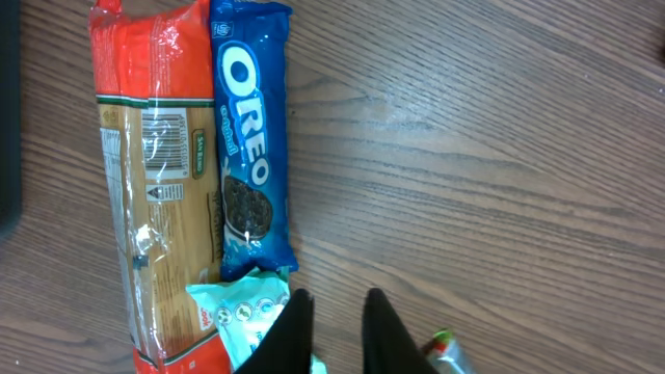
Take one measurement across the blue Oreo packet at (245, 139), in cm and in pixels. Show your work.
True size: about 4.4 cm
Edge pixels: (218, 140), (286, 139)
Size in the image = sqrt((286 - 218)^2 + (140 - 139)^2) = 68 px
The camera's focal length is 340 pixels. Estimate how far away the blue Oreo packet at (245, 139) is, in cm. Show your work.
Depth = focal length * true size / size in the image = 340 * 4.4 / 68 = 22.0 cm
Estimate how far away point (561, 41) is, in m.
0.240
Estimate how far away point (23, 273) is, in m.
0.279
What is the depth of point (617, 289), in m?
0.294
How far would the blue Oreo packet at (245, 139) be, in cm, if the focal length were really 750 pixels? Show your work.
Depth = focal length * true size / size in the image = 750 * 4.4 / 68 = 48.5 cm
